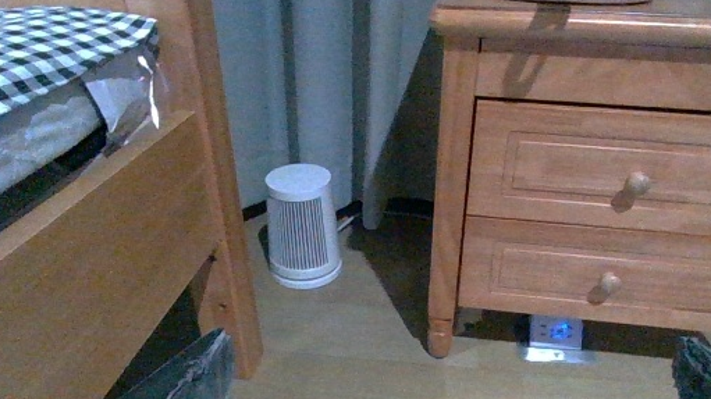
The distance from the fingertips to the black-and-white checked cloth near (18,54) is 42.7 centimetres.
